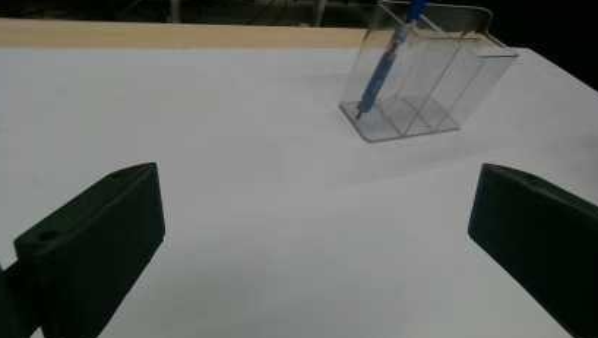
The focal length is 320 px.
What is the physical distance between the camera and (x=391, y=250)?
219 millimetres

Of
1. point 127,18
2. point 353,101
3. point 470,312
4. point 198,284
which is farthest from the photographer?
point 127,18

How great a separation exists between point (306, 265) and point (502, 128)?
301mm

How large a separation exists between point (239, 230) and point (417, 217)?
13.6cm

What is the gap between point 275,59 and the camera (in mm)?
356

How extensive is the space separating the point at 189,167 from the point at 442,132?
0.25 metres

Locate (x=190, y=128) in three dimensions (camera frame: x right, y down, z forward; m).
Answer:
(-0.088, -0.033, 0.257)

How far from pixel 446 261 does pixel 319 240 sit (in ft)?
0.30

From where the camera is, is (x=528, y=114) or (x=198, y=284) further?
(x=528, y=114)

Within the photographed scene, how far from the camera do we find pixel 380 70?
25.7 cm

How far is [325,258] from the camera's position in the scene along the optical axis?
0.671ft

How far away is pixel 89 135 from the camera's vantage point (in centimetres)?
22.9

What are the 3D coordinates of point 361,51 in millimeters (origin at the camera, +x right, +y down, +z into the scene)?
(54, -100, 273)

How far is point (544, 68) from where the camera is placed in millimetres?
521

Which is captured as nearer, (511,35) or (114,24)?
(114,24)

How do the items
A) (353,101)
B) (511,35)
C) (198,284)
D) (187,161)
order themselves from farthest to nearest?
1. (511,35)
2. (353,101)
3. (187,161)
4. (198,284)

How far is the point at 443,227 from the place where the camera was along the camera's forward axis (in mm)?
243

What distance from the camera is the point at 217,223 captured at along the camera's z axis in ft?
0.67

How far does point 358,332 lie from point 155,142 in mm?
191

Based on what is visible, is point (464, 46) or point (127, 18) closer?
point (464, 46)

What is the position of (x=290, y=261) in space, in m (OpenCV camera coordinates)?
(-0.006, 0.058, 0.198)

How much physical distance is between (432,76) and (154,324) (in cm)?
25.4

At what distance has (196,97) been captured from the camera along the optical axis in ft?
0.93
